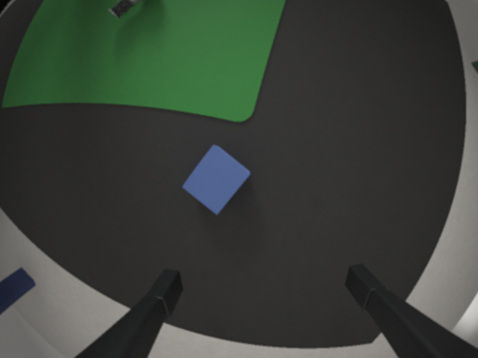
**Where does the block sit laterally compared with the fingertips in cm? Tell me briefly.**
Something like 2.8 centimeters left.

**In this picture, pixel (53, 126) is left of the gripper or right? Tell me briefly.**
The answer is left.

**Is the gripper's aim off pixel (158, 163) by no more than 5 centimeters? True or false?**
False.

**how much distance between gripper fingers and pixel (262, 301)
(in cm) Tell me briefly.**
It measures 5.3 centimeters.

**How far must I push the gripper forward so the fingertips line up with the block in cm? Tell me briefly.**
Still 1.0 centimeters.

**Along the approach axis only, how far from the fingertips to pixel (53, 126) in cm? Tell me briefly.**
Close to 2.7 centimeters.

